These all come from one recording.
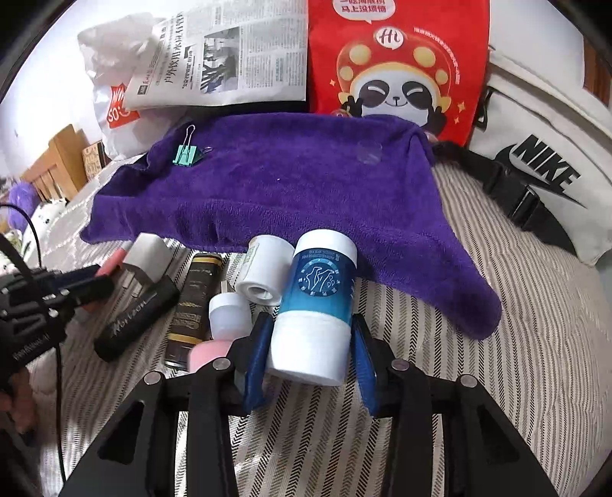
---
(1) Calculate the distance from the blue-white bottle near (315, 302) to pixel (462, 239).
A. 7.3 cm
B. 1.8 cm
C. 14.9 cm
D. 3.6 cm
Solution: C
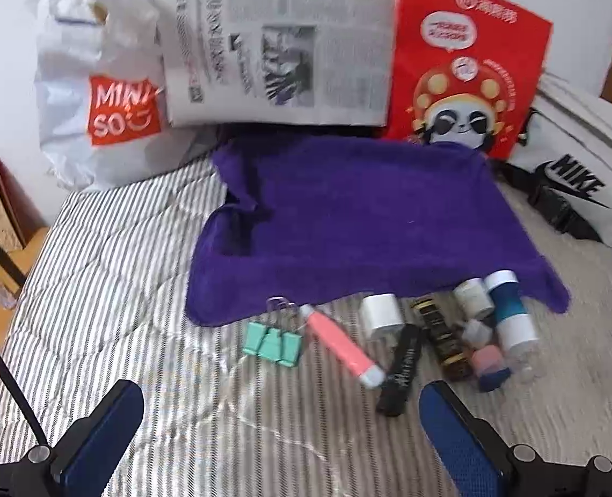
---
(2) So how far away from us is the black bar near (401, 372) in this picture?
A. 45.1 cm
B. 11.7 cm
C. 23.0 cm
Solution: C
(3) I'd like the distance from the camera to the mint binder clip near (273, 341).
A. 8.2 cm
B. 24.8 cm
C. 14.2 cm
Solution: B
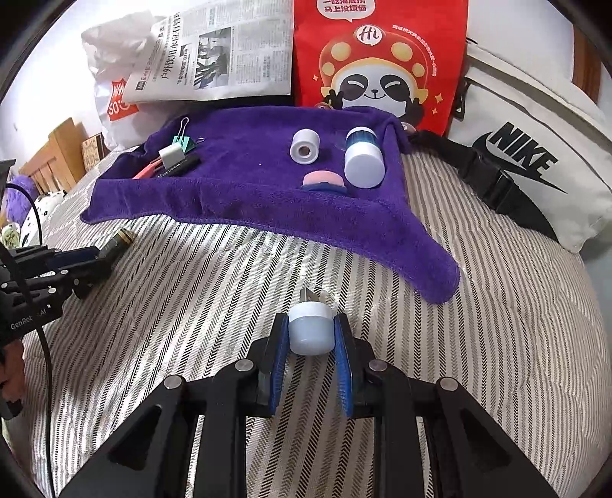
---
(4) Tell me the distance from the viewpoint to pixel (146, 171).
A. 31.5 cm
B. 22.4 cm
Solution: B
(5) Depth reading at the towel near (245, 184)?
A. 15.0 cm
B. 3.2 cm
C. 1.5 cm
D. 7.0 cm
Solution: A
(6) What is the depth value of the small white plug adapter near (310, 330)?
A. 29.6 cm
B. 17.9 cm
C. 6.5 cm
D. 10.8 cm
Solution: D
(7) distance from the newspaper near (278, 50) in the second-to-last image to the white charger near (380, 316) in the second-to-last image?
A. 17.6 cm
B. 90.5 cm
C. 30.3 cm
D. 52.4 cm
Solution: C
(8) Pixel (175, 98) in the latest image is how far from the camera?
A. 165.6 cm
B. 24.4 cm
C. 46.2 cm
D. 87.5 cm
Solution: B
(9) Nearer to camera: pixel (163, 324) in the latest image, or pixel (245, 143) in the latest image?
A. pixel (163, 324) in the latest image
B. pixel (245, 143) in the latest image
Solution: A
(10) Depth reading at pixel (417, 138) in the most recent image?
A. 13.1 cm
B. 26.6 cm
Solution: B
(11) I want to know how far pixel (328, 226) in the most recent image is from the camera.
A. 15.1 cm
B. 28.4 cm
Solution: A
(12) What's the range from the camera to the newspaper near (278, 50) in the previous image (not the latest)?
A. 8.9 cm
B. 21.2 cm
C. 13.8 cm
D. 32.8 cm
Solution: D
